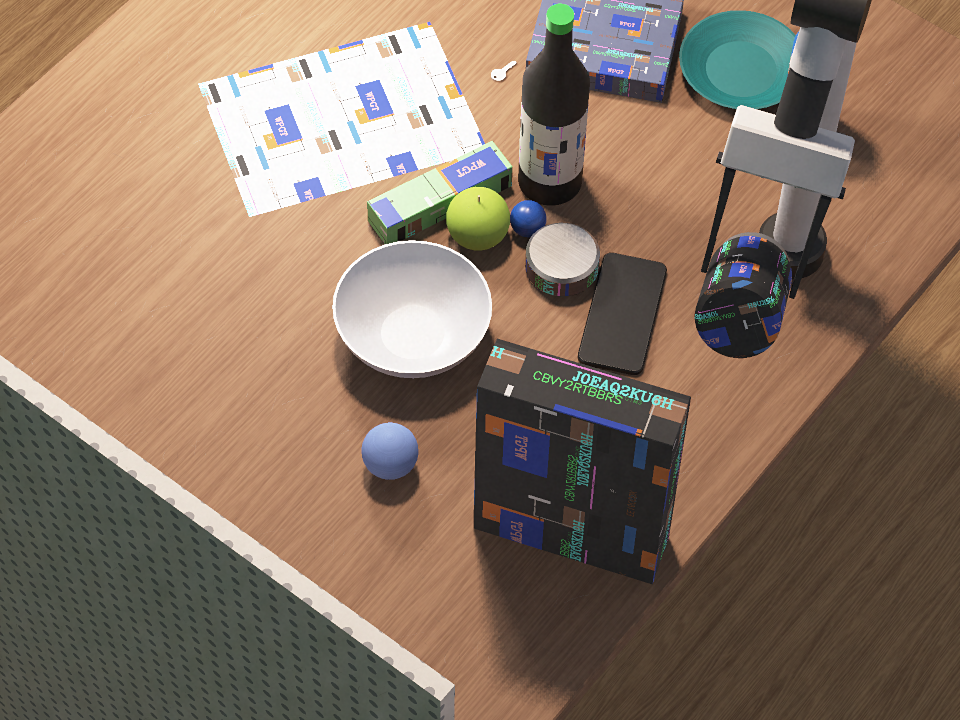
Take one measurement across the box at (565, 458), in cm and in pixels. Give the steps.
Physical size: about 21.2 cm
Endpoints: (476, 431), (675, 491)
Size in the image = sqrt((675 - 476)^2 + (491 - 431)^2) = 208 px
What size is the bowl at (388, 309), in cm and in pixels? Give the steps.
Physical size: about 17.8 cm
Endpoints: (333, 309), (491, 309)
Size in the image = 491 - 333 = 158 px
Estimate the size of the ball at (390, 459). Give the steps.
Physical size: about 6.1 cm
Endpoints: (390, 423), (390, 479)
Size in the image = 479 - 423 = 56 px
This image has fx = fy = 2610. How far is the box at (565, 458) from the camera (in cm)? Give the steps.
Distance from the camera = focal length * physical size / size in the image = 2610 * 21.2 / 208 = 266.0 cm
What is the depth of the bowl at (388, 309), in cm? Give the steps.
Distance from the camera = focal length * physical size / size in the image = 2610 * 17.8 / 158 = 294.0 cm
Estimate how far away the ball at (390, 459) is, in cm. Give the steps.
Distance from the camera = focal length * physical size / size in the image = 2610 * 6.1 / 56 = 284.3 cm
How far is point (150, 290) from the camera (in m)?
2.99
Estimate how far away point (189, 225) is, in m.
3.04
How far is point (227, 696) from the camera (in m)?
2.68
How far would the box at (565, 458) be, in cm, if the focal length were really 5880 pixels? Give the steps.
Distance from the camera = focal length * physical size / size in the image = 5880 * 21.2 / 208 = 599.3 cm
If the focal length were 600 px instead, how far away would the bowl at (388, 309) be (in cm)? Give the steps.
Distance from the camera = focal length * physical size / size in the image = 600 * 17.8 / 158 = 67.6 cm
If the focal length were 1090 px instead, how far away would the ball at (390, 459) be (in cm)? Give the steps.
Distance from the camera = focal length * physical size / size in the image = 1090 * 6.1 / 56 = 118.7 cm
